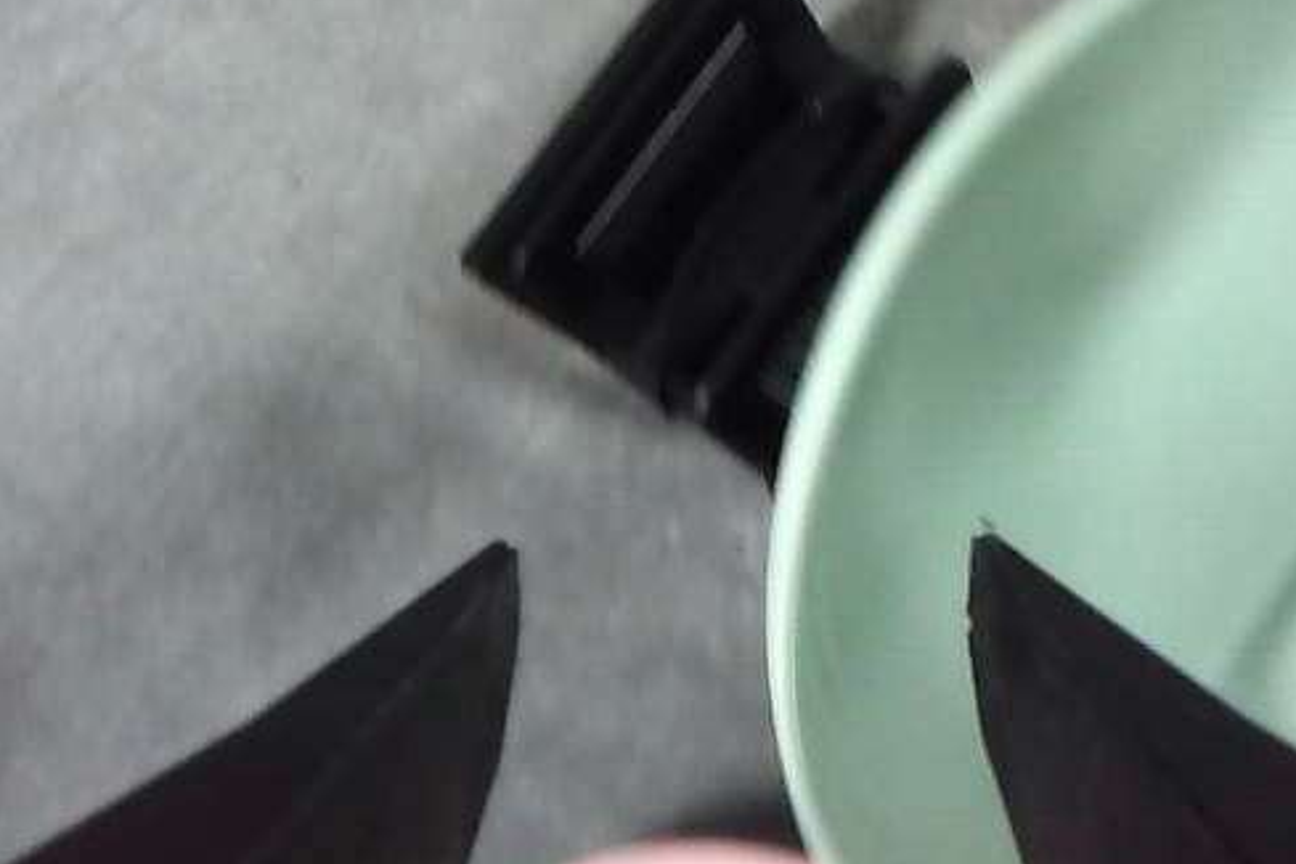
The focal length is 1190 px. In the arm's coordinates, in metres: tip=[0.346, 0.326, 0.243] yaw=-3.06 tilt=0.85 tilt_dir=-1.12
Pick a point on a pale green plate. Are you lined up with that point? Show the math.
Pale green plate: at (1196, 316)
Spot straight below the gripper: (1044, 719)
Offset right in the picture ~ 0.048 m
Offset up in the picture ~ 0.068 m
Picture right, in the arm's axes = (cos(yaw), sin(yaw)) = (cos(-3.06), sin(-3.06)) = (-0.997, -0.082)
Picture up, in the arm's axes = (-sin(yaw), cos(yaw)) = (0.082, -0.997)
Move = offset right * picture right + offset up * picture up = 0.048 * (-0.997, -0.082) + 0.068 * (0.082, -0.997) = (-0.042, -0.072) m
New position = tip + move = (0.346, 0.326) + (-0.042, -0.072) = (0.304, 0.254) m
Distance to move = sqrt((-0.042)**2 + (-0.072)**2) = 0.083 m
Lined up (within 0.02 m)? 0.083 >= 0.02, so no
